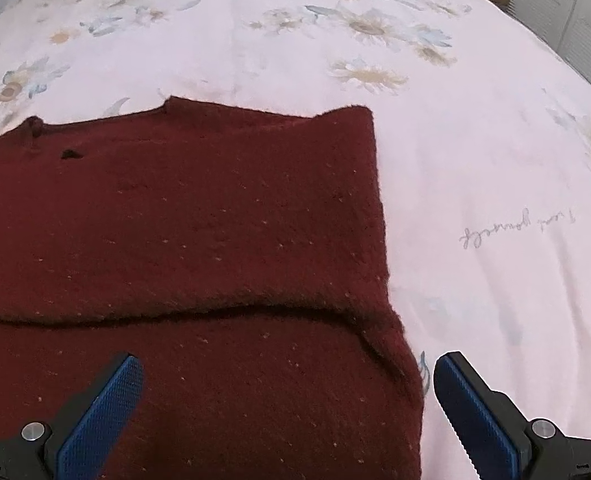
Where in the image can you see the dark red knitted sweater? (163, 274)
Where along the depth axis is point (129, 222), counting from the camera in inches? 8.3 inches
Give me the depth of the pale pink floral bedspread at (495, 161). [inches] 10.9 inches
